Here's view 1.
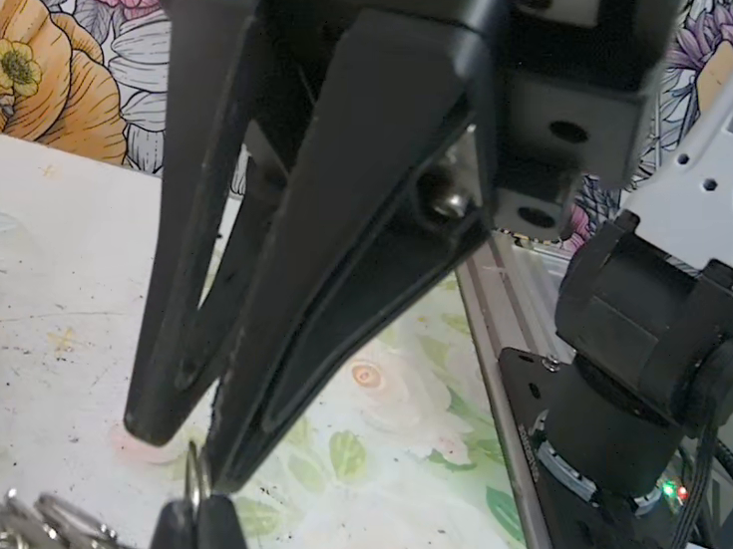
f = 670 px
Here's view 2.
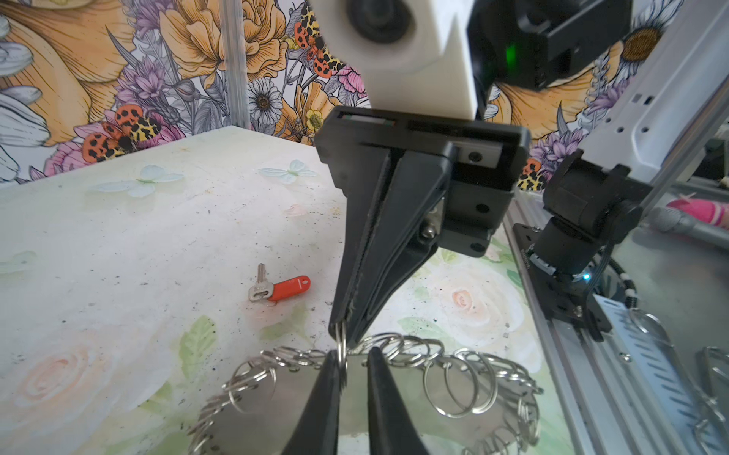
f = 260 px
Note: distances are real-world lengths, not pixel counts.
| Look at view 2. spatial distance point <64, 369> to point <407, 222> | 278 mm |
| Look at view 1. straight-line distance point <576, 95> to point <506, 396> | 411 mm |
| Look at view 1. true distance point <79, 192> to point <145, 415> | 502 mm |
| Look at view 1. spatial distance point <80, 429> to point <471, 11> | 334 mm |
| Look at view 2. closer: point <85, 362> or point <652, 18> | point <85, 362> |
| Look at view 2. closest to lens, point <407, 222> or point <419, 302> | point <407, 222> |
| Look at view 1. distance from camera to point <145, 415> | 118 mm |
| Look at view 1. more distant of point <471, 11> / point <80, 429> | point <80, 429> |
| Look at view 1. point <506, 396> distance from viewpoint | 516 mm |
